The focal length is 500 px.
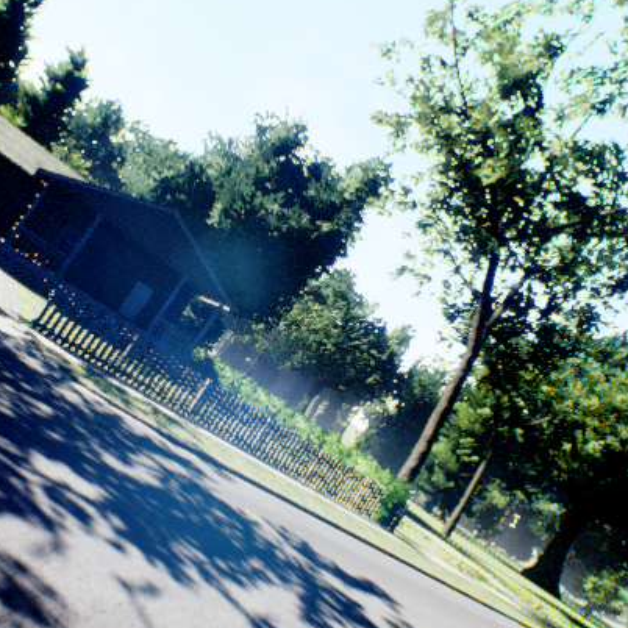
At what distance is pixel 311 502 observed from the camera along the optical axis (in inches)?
523

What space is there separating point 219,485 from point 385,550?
6936 mm

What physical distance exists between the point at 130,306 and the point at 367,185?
23.2 m

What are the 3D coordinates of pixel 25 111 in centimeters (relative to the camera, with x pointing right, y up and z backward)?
(-3445, 2415, -5592)

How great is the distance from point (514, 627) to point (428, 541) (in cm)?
1074

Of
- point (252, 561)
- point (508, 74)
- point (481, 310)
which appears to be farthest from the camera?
point (481, 310)

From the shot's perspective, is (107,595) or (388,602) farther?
(388,602)

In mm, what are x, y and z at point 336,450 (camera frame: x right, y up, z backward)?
(864, -6082, -22387)

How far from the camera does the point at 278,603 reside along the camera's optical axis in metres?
5.50

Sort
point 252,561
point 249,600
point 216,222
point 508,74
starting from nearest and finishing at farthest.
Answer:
point 249,600 < point 252,561 < point 508,74 < point 216,222

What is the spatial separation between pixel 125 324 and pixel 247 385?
843cm

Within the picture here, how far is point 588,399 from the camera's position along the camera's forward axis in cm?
4727

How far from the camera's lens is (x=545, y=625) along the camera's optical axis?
74.3 ft

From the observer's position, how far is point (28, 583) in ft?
9.83

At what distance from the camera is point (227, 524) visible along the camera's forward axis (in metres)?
7.02

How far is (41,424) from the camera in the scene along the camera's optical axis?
229 inches

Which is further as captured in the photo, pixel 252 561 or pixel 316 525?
pixel 316 525

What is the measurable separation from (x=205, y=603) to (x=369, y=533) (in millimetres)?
11308

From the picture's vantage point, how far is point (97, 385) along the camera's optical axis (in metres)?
9.74

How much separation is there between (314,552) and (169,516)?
3936 millimetres

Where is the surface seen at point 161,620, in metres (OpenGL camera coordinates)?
(-1.18, -2.36, -3.64)

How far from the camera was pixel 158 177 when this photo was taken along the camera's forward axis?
39.3 metres

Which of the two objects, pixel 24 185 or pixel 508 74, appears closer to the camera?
pixel 508 74
